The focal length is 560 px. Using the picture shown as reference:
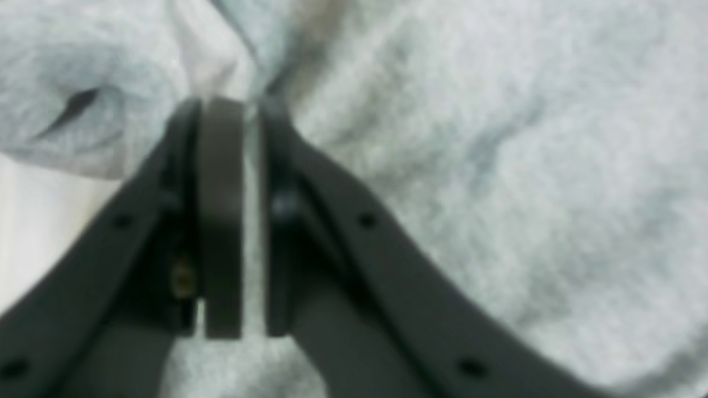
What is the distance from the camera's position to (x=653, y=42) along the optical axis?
0.21m

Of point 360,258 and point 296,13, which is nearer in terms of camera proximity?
point 360,258

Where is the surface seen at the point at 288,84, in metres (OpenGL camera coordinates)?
(-0.022, 0.038, -0.183)

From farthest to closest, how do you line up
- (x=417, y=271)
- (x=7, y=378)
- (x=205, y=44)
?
(x=205, y=44)
(x=417, y=271)
(x=7, y=378)

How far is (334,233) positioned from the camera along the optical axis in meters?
0.08

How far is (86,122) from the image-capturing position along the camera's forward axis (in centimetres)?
18.1

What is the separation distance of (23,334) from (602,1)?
7.99 inches

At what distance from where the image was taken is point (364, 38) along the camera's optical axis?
18.2 cm

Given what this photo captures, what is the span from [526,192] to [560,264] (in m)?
0.03

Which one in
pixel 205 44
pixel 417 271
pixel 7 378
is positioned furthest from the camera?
pixel 205 44

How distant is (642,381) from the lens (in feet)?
0.63

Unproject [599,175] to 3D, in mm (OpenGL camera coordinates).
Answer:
(78, 8, -201)

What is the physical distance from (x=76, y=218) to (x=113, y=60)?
77 millimetres

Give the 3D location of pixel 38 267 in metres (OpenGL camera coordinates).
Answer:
(-0.125, -0.028, -0.205)

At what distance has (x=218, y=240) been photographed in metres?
0.09

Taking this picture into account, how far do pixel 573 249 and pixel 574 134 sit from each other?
0.04 meters

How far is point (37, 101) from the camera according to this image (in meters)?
0.17

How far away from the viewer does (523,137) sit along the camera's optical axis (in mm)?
198

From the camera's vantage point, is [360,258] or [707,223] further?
[707,223]

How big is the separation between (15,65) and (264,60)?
79mm

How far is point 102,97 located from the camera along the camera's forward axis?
179 mm

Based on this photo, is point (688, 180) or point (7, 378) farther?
point (688, 180)

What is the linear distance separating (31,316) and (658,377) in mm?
188
